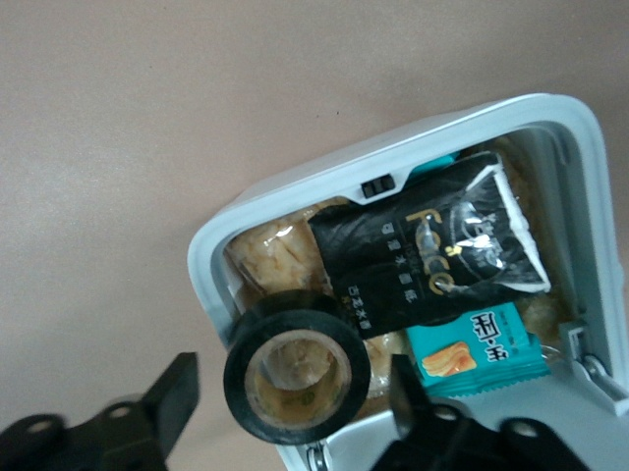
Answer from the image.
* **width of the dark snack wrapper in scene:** 72 mm.
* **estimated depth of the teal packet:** 164 mm.
